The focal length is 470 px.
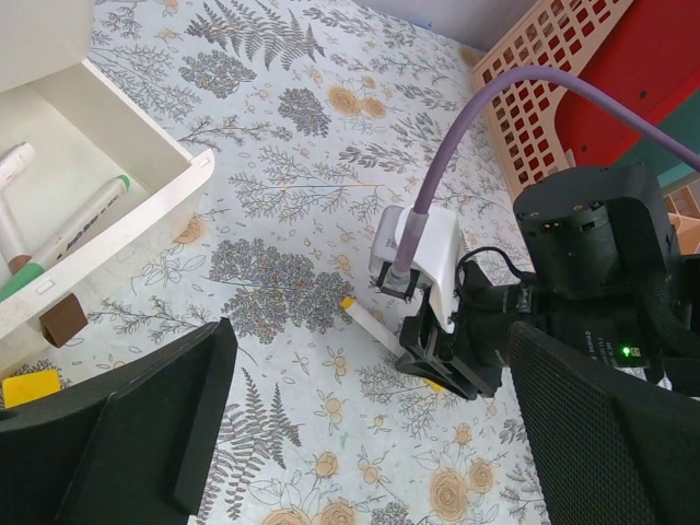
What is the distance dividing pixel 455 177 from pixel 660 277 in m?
0.360

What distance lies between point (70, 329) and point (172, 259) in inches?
3.89

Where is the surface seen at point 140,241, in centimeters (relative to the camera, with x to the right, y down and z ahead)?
(-13.0, -1.3, 29.9)

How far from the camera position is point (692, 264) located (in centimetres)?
26.0

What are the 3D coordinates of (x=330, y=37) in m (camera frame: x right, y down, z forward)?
(-0.022, -0.269, 0.565)

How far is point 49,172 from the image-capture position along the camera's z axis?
338 millimetres

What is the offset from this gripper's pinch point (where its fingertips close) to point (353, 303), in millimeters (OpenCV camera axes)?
(-2, 15, 260)

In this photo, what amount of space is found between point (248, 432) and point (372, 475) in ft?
0.344

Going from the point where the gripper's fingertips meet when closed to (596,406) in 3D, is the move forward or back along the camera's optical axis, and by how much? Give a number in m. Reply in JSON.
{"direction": "back", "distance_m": 0.063}

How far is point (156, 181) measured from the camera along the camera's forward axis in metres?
0.348

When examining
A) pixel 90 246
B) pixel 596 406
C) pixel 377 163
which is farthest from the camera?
pixel 377 163

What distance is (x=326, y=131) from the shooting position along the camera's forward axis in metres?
0.495

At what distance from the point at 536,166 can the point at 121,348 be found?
0.500m

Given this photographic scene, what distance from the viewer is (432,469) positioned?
39.2 cm

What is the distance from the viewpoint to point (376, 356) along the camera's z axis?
16.21 inches

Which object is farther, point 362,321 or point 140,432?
point 362,321

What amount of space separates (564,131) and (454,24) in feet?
0.873

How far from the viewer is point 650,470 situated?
0.225 ft

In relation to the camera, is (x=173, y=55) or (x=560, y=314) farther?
(x=173, y=55)

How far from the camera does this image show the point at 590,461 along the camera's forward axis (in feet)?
0.292

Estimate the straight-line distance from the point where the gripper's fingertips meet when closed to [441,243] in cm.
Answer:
14.1

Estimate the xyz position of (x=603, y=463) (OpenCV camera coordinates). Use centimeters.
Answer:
(4.7, 3.7, 8.4)

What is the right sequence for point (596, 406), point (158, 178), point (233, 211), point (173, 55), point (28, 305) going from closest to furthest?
point (596, 406) < point (28, 305) < point (158, 178) < point (233, 211) < point (173, 55)

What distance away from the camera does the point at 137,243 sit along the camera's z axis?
29.6cm

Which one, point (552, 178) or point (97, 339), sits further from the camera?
point (97, 339)

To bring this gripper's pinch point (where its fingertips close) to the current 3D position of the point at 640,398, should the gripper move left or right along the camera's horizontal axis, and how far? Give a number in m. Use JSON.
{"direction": "right", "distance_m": 0.046}

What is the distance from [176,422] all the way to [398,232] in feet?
0.618
